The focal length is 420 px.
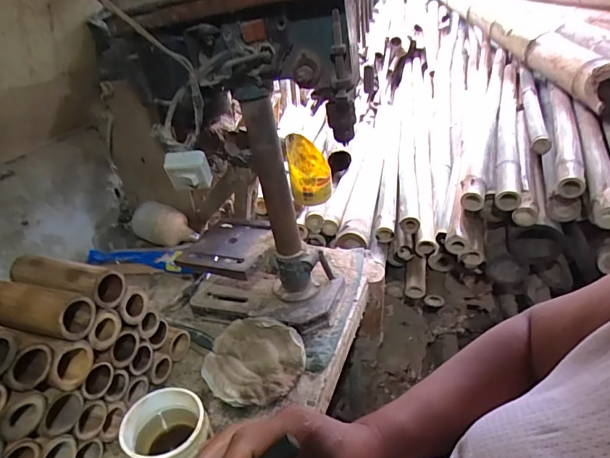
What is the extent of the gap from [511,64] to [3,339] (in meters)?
1.64

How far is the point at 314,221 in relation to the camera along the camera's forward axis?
101.4 centimetres

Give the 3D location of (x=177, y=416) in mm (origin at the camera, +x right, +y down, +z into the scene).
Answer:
(-167, 245, 544)

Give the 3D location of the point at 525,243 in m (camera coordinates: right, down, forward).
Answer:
(0.489, 0.031, 0.923)

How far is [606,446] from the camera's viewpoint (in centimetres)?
21.4

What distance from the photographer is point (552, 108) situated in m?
1.09

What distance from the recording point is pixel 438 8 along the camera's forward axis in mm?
2309

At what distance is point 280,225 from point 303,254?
0.07 meters

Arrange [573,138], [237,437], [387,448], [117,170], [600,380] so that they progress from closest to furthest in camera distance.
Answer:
[600,380], [237,437], [387,448], [573,138], [117,170]

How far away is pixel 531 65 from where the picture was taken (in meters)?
1.27

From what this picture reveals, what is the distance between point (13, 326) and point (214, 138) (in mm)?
529

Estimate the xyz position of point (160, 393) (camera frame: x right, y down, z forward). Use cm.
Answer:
(-18.4, 21.0, 52.9)

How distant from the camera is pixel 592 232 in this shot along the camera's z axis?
938 millimetres

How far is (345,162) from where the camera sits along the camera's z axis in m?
1.29

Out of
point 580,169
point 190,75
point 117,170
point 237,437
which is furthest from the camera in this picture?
point 117,170

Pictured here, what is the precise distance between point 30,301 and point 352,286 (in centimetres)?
53.1

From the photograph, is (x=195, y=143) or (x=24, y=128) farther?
(x=24, y=128)

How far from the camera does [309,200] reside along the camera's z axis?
925 mm

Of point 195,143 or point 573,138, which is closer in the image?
point 195,143

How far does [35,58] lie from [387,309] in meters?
0.99

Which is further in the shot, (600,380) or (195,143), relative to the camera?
(195,143)

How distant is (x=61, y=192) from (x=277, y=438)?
2.870 ft

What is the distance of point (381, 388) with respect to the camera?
116.8cm
